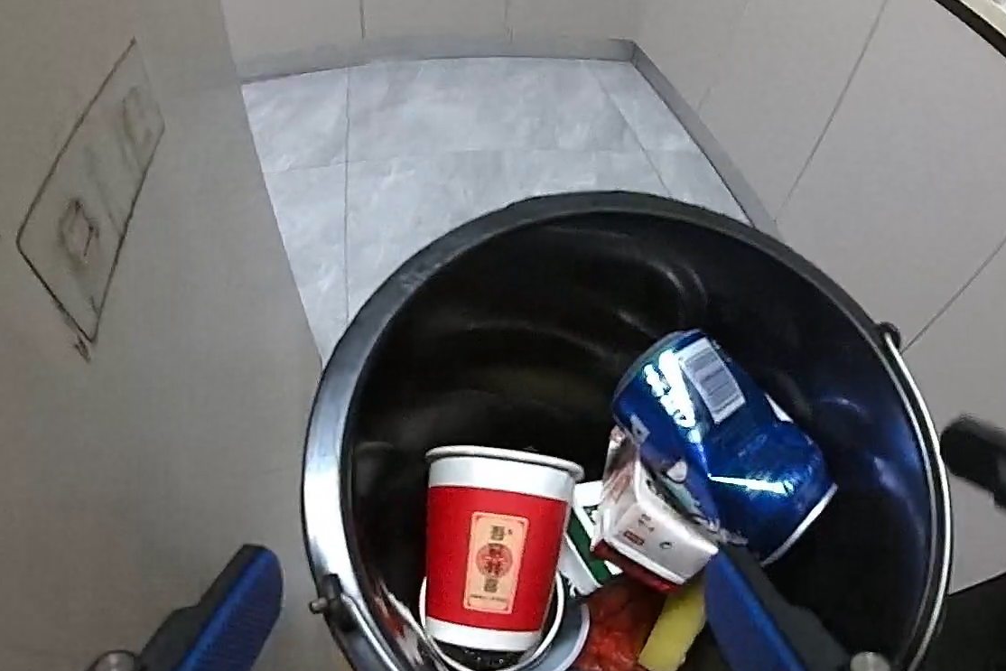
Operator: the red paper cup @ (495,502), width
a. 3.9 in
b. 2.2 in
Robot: b
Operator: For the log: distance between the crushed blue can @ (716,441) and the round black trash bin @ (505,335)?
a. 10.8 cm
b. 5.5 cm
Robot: a
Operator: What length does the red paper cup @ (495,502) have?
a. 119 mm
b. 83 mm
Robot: b
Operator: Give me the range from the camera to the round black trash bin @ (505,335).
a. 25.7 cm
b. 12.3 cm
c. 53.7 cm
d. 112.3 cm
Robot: a
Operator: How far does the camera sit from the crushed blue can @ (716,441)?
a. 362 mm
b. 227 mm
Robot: b
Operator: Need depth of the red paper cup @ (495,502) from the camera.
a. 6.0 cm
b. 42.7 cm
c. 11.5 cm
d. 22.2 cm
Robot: d
